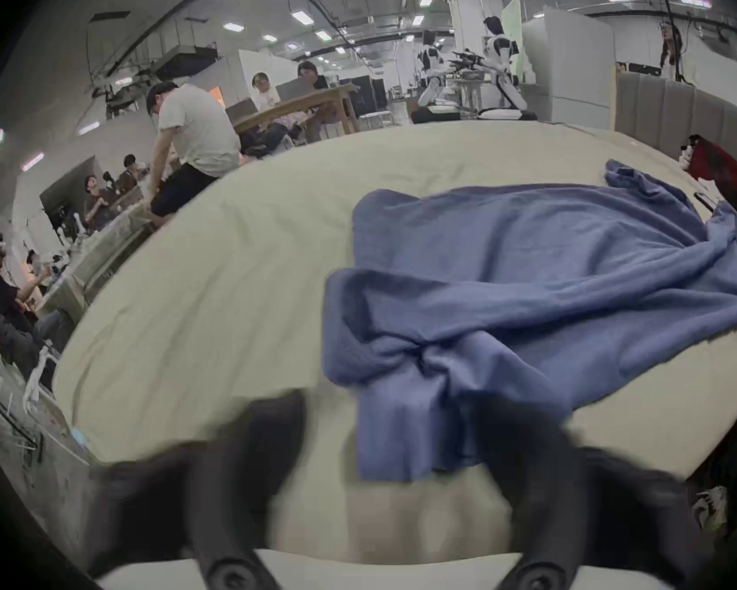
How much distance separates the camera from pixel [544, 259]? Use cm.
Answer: 17.7 cm
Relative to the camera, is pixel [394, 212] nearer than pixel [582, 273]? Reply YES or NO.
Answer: NO
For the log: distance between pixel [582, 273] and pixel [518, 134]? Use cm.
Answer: 63.5 cm
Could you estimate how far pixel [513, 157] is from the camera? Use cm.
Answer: 38.2 cm
